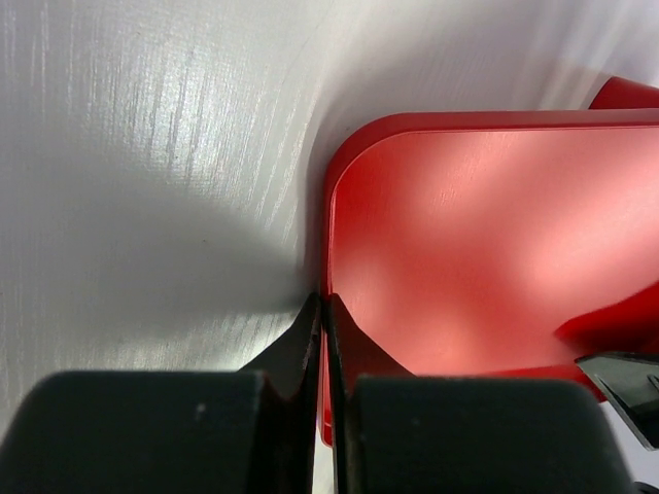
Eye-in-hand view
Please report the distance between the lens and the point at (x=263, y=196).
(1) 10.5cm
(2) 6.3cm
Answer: 1
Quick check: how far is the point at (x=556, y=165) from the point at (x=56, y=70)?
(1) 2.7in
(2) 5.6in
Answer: 2
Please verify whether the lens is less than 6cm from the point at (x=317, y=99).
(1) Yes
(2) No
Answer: 2
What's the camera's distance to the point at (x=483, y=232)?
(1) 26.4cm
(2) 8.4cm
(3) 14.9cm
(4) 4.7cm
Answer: 3
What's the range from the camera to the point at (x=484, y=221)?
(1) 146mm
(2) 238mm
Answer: 1
